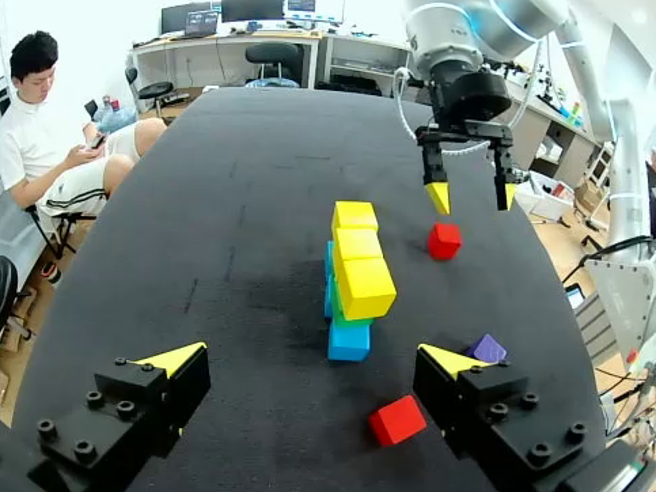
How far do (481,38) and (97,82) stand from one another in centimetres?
256.2

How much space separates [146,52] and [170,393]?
295.0 centimetres

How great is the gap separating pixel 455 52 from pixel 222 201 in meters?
0.358

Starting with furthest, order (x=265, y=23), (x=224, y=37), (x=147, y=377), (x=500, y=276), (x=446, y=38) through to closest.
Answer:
(x=265, y=23) → (x=224, y=37) → (x=500, y=276) → (x=446, y=38) → (x=147, y=377)

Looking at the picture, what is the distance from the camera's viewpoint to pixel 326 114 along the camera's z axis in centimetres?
57.2

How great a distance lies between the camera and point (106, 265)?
0.848ft

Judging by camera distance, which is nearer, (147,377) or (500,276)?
(147,377)

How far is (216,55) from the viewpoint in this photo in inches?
92.04

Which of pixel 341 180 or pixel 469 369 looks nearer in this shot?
pixel 469 369

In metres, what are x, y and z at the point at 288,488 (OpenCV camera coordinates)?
(-0.026, 0.182, 0.155)

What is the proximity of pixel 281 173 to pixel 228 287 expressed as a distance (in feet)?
0.666

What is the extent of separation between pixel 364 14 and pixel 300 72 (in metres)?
0.978

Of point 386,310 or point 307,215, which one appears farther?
point 307,215

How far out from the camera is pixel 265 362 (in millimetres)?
225

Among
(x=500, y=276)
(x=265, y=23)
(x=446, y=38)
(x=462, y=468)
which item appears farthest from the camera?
(x=265, y=23)

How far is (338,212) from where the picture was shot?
0.228m

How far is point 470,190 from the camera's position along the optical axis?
0.444m

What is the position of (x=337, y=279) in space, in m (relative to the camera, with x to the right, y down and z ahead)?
(0.007, 0.025, 0.211)

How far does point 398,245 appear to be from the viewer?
337mm

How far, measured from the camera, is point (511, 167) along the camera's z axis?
12.01 inches

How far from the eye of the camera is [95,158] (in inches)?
30.39

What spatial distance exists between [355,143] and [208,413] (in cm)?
46.8

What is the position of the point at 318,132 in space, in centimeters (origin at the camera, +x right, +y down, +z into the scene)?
(-1.6, -21.2, 50.7)
